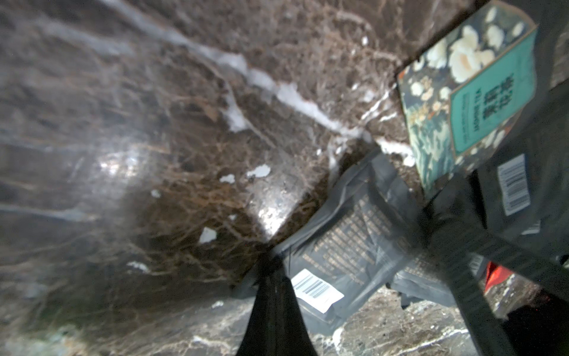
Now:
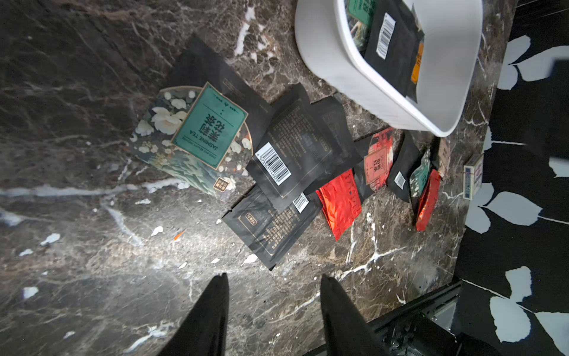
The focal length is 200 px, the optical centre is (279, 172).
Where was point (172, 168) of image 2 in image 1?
[417, 133]
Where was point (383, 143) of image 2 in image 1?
out of view
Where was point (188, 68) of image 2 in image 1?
out of view
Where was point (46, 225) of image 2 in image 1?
[263, 146]
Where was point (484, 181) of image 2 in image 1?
out of view
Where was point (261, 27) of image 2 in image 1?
out of view
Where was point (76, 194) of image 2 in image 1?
[312, 117]
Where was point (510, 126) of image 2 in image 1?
out of view
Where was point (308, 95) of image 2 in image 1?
out of view
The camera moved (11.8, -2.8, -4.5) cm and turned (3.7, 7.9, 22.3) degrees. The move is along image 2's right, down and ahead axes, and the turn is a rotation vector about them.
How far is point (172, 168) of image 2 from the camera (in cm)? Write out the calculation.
In image 1: (417, 133)
Lens distortion: small
Without the rotation = (417, 133) rotated by (-3.7, -7.9, -22.3) degrees = (359, 108)
Disparity in x = 359 - 172 = 187 px
Pixels from centre = 359 - 279 = 80 px
Depth = (focal length * move right - pixels from centre * move ahead) / disparity = (200 * 11.8 - 80 * (-4.5)) / 187 = (2360 - (-360)) / 187 = 2720 / 187 = 14.5 cm
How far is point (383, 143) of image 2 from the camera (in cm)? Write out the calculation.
In image 1: out of view, so can't triangulate
Depth by eye ~ 27.4 cm
